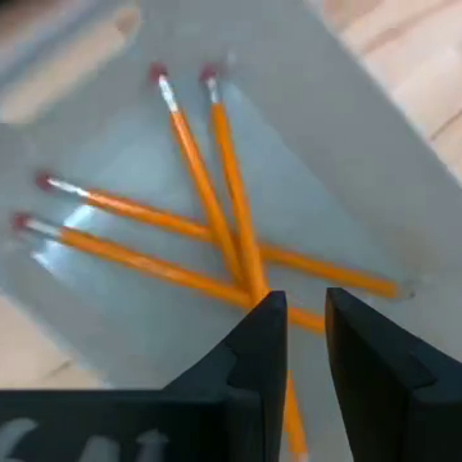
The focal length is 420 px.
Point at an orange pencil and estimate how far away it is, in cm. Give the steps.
Location: (217, 222)
Opposite edges: (155, 63), (241, 281)
Span in the image = √((241 − 155)² + (281 − 63)²) = 234 px
Actual span ≈ 11.0 cm
Distance from the camera = focal length × actual span / span in the image = 420 × 11.0 / 234 = 19.7 cm
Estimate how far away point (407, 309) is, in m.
0.22
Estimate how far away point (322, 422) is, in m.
0.21
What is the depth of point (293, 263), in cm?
20.7
